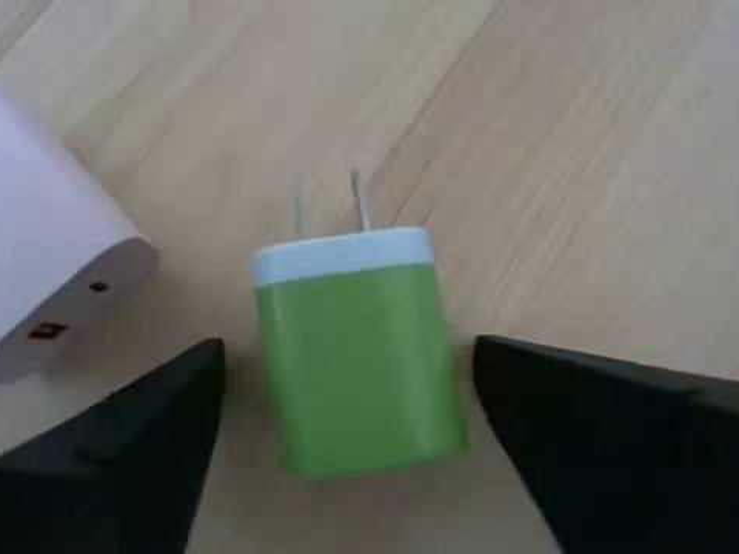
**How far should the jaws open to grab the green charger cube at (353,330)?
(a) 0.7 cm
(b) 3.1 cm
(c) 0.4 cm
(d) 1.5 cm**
b

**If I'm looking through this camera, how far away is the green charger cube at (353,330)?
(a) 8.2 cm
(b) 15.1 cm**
a

